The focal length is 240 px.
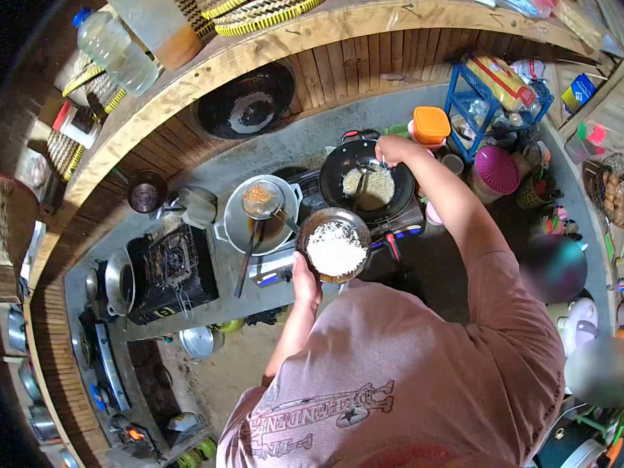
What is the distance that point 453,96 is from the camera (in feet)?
2.45

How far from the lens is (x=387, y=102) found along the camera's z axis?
0.82 m

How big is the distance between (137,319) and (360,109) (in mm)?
1589

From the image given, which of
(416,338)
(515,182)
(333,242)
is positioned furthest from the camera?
(515,182)

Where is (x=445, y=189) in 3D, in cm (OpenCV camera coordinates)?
(25.8, -9.0, 41.2)

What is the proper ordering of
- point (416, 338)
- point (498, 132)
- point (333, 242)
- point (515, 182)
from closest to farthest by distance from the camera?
point (416, 338), point (333, 242), point (515, 182), point (498, 132)

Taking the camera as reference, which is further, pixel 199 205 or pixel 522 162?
pixel 199 205

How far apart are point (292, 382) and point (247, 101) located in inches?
24.56

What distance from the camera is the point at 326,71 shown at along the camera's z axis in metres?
0.64

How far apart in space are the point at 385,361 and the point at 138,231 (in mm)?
1455

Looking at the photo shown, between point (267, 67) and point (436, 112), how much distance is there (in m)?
0.70

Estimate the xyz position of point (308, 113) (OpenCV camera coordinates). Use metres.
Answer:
(-0.023, -0.443, 0.805)

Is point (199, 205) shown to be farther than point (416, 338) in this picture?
Yes

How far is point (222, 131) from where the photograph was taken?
632mm

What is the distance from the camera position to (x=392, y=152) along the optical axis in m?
0.52

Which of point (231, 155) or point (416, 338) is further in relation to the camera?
point (231, 155)

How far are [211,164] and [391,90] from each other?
0.77 metres

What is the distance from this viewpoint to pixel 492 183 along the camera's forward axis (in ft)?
2.32

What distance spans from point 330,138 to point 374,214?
1.455 feet

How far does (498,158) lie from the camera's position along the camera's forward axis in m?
0.70

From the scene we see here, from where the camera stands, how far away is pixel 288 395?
0.26 m

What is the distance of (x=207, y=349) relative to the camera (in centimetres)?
150.9

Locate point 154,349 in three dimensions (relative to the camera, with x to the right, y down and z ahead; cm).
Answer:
(-163.8, 112.6, 181.7)
